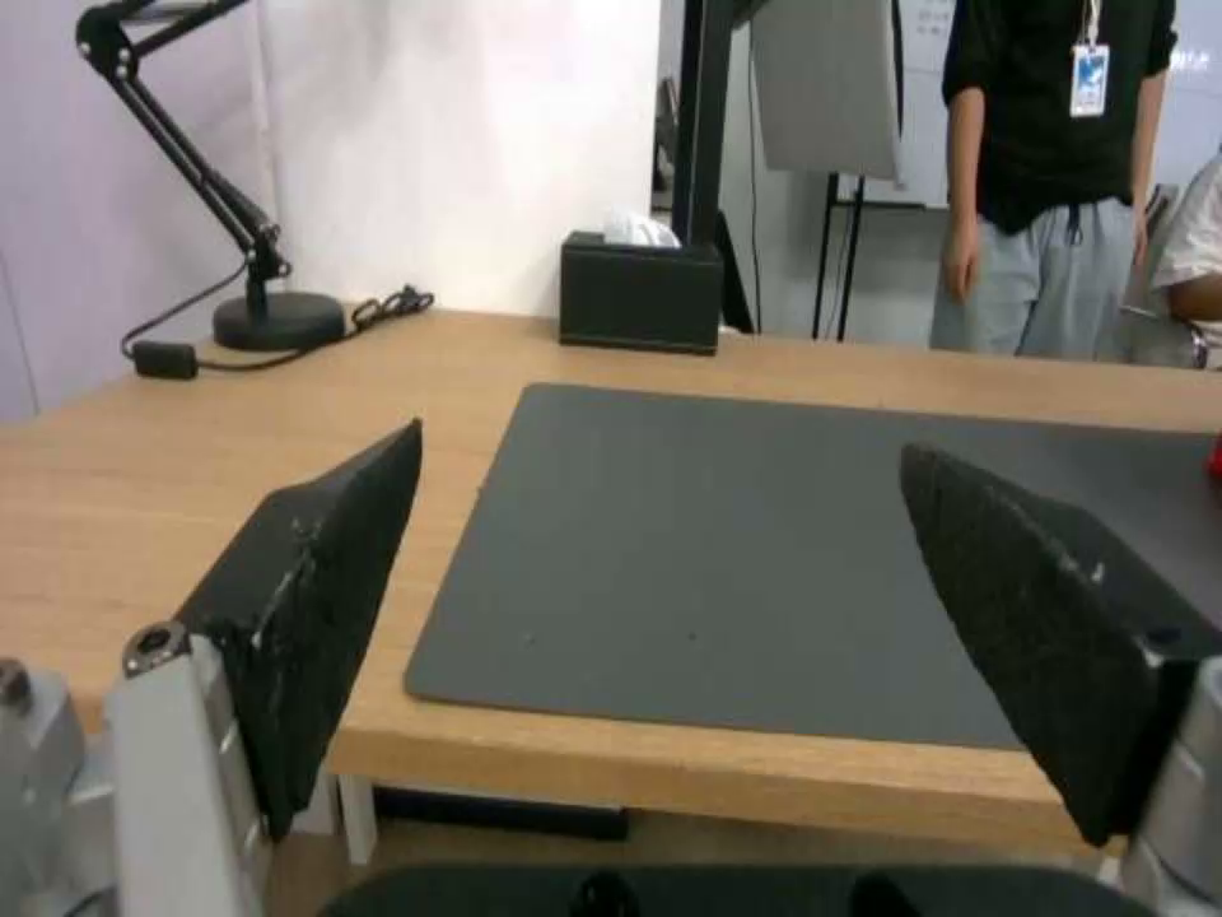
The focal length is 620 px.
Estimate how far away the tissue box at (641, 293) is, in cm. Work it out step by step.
Physical size ≈ 19.4 cm
Edges: (561, 287), (721, 299)
Size in the image = sqrt((721 - 561)^2 + (299 - 287)^2) = 160 px
Depth = focal length * physical size / size in the image = 620 * 19.4 / 160 = 75.2 cm
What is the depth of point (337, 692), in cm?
9.5
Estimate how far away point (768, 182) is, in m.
2.956
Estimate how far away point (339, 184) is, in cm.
85.7
